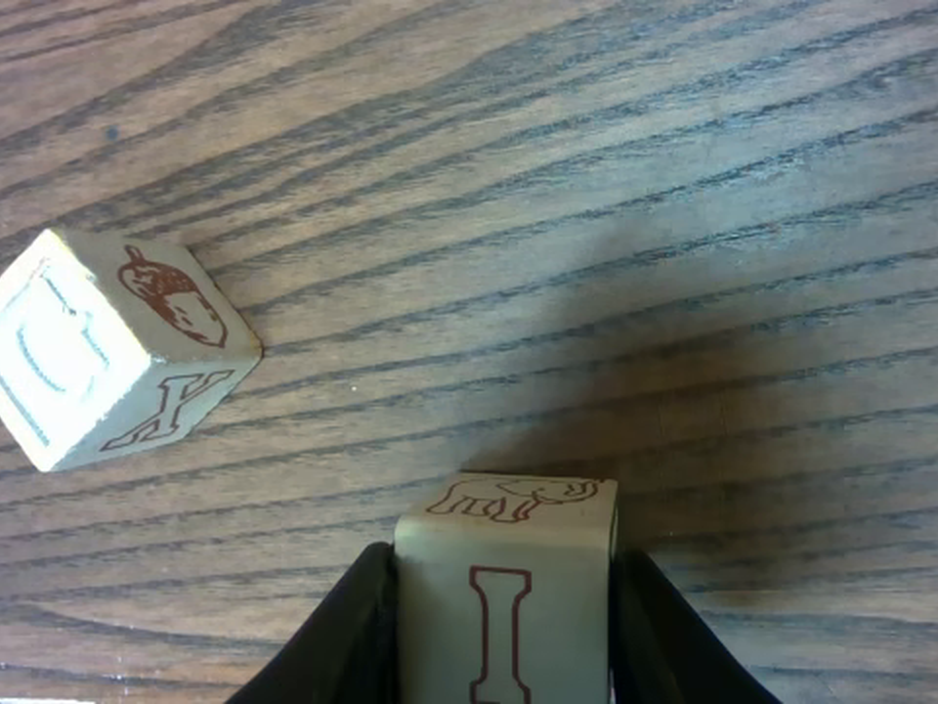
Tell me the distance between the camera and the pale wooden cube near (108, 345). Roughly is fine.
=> 10 cm
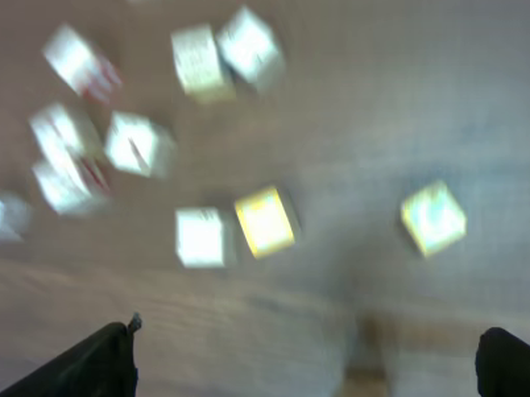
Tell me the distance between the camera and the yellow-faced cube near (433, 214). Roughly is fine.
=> 26 cm
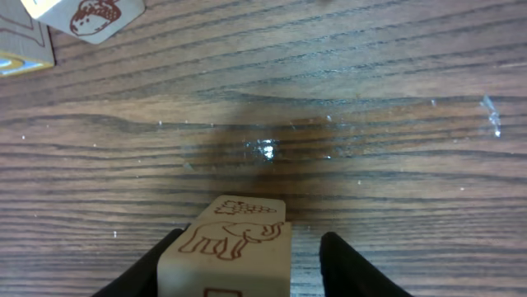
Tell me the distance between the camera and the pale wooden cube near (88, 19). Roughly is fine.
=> 10 cm
